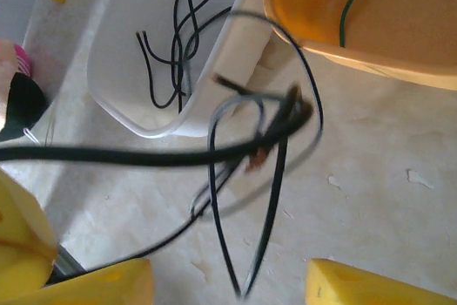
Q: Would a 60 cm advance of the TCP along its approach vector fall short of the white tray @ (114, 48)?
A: No
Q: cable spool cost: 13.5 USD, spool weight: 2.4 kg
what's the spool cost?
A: The spool costs 13.5 USD.
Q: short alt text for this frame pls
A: Dark cables above a pale surface
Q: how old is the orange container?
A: I can't tell its age from the photo.
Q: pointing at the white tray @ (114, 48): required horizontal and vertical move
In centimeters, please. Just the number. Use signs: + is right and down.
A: [-11.2, -1.2]
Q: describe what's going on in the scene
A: Dark, thin cables loop across the middle of the view, with a thicker, blurry one running in from the left. A white container with more dark cables in it and an orange container sit at the top on a pale, marked surface. Yellow parts, probably the gripper's, show along the bottom and left edges.
